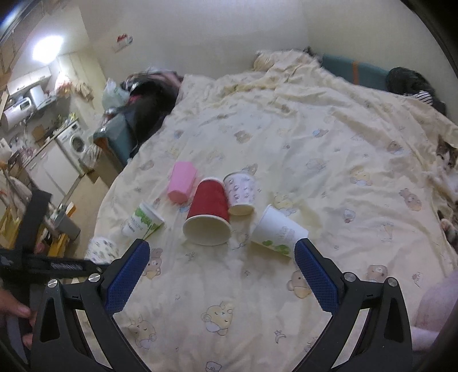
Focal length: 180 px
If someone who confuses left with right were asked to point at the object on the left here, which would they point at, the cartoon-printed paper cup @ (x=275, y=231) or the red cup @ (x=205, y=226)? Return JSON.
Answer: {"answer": "the cartoon-printed paper cup"}
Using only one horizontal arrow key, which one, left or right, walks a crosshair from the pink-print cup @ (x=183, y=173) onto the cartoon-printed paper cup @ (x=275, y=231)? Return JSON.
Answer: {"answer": "right"}
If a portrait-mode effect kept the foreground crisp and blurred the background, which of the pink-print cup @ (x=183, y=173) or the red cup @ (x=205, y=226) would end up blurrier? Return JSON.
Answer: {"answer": "the pink-print cup"}
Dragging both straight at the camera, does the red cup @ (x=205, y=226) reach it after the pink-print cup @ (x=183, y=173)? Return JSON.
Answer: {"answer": "no"}
